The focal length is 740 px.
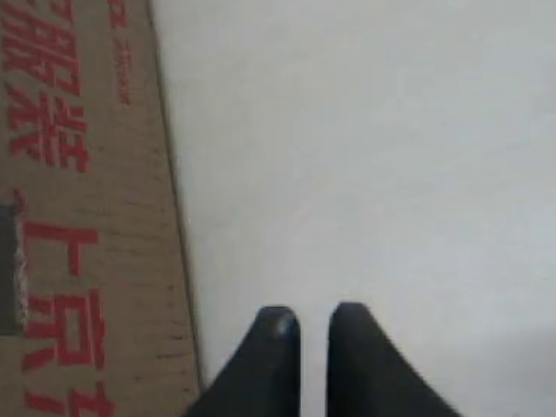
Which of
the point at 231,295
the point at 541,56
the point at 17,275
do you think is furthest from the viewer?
the point at 231,295

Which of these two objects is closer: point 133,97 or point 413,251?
point 413,251

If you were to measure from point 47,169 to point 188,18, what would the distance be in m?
0.119

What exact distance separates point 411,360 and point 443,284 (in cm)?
2.8

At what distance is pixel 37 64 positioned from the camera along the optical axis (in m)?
0.251

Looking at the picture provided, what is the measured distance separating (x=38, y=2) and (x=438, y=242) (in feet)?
0.535

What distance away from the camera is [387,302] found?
26.6 centimetres

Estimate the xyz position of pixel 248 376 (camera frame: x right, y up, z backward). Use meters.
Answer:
(-0.004, -0.020, -0.091)

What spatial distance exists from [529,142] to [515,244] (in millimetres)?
35

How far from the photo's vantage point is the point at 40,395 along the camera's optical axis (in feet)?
0.711

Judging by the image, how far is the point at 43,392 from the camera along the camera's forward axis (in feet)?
0.716

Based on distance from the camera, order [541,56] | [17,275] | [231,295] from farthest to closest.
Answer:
1. [231,295]
2. [541,56]
3. [17,275]

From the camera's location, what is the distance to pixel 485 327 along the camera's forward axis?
0.249 meters

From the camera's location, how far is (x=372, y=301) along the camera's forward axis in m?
0.269

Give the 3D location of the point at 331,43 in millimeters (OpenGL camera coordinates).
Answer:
(21, 66, -296)

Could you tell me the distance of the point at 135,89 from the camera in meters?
0.303

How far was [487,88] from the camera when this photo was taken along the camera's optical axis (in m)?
0.264

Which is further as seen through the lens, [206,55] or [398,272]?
[206,55]

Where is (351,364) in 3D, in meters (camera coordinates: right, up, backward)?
(0.009, -0.020, -0.094)

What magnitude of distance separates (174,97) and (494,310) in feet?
0.537

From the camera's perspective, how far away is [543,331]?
240 mm

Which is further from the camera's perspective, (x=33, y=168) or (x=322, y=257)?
(x=322, y=257)

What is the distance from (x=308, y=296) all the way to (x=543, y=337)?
0.084 m
